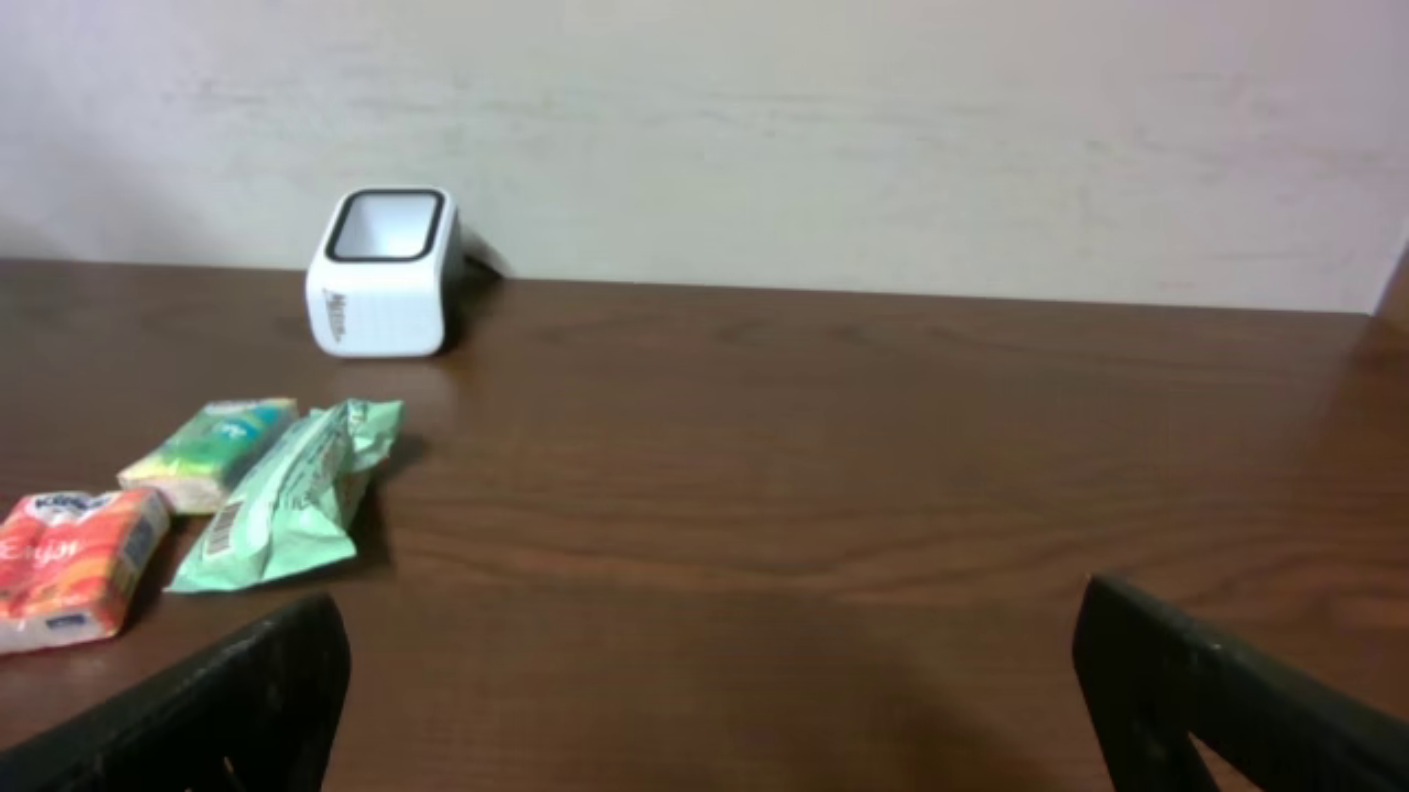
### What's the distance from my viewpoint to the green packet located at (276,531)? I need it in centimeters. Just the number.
29.8

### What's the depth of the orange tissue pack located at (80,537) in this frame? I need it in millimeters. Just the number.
296

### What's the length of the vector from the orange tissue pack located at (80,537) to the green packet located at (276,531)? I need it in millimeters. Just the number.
81

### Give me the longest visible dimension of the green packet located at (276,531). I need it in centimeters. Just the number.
10.6

